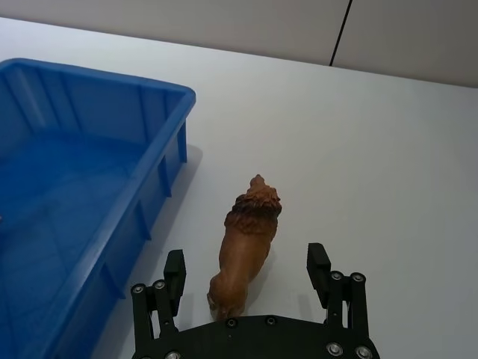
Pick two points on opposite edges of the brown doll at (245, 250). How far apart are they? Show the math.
True size ~ 2.9 cm
Opposite edges: (222, 242), (266, 257)
Size in pixels = sqrt((266 - 222)**2 + (257 - 242)**2) = 46 px
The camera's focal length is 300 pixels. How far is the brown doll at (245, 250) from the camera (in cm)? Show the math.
Distance = focal length * true size / size in pixels = 300 * 2.9 / 46 = 18.9 cm
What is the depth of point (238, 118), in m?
0.369
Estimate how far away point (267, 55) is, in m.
0.514
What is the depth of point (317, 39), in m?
0.485
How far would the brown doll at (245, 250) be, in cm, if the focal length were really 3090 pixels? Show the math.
Distance = focal length * true size / size in pixels = 3090 * 2.9 / 46 = 194.8 cm
